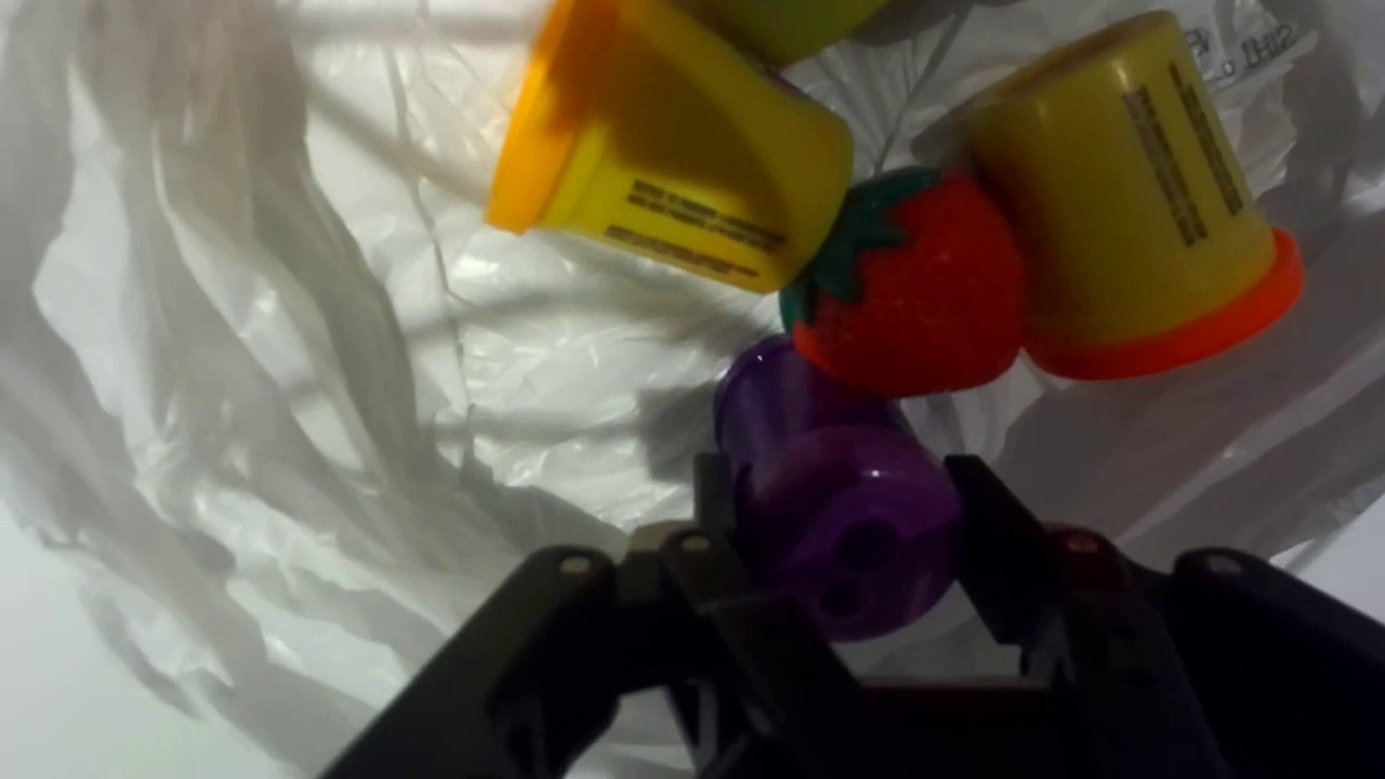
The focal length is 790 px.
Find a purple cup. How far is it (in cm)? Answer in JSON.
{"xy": [855, 530], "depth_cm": 14.0}
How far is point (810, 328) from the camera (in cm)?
15.4
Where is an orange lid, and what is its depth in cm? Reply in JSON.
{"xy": [552, 120], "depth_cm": 12.2}
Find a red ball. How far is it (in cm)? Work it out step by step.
Pixel: (931, 292)
Edge pixels: (856, 387), (986, 193)
Size in pixels = √((986 − 856)² + (387 − 193)²) = 234 px
True size ≈ 4.2 cm
Depth = focal length × true size ÷ size in pixels = 790 × 4.2 ÷ 234 = 14.2 cm
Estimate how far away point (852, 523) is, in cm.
13.8
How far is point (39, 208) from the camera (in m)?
0.124
